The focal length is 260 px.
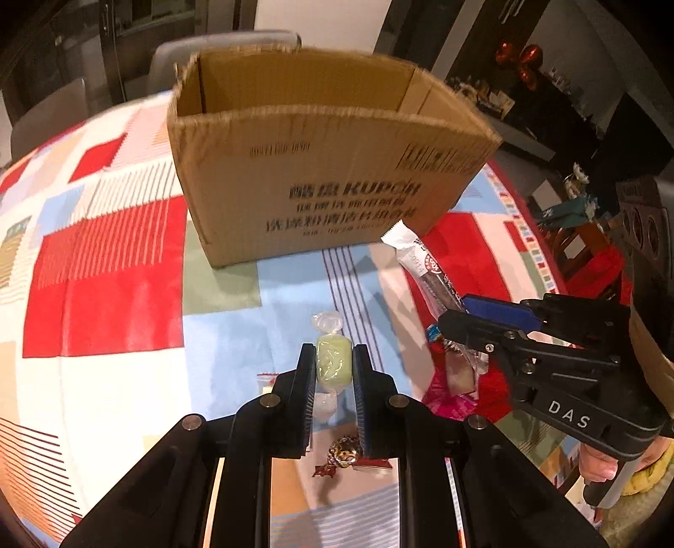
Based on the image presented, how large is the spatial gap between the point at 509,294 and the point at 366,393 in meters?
0.305

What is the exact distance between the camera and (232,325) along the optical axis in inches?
8.02

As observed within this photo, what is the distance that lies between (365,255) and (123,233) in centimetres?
26.9

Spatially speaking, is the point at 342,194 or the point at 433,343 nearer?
the point at 342,194

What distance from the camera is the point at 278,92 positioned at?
0.203 metres

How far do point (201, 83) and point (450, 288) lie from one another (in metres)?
0.269

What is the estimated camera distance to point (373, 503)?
0.161 meters

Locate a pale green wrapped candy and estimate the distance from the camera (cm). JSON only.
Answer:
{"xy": [333, 362], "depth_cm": 10.9}

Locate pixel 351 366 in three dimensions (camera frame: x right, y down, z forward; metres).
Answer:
(0.008, 0.035, 0.111)

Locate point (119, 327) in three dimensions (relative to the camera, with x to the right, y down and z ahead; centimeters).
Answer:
(-19.7, 3.7, 17.6)

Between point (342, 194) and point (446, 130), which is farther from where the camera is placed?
point (342, 194)

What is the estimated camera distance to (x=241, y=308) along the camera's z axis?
212 millimetres

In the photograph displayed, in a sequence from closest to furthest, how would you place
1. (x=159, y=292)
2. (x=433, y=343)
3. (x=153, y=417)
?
1. (x=153, y=417)
2. (x=159, y=292)
3. (x=433, y=343)

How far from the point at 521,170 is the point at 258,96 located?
3088 millimetres

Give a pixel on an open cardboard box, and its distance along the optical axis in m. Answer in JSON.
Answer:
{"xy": [328, 177], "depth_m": 0.154}

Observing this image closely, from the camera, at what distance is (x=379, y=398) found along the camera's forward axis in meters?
0.077

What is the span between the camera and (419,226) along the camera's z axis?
254 millimetres

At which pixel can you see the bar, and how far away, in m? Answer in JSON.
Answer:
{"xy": [425, 269], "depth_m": 0.148}

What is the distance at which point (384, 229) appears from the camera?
24.1 centimetres

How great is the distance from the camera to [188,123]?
8.8 cm

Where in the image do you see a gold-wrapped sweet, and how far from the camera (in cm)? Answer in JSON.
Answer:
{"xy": [345, 450], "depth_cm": 16.5}
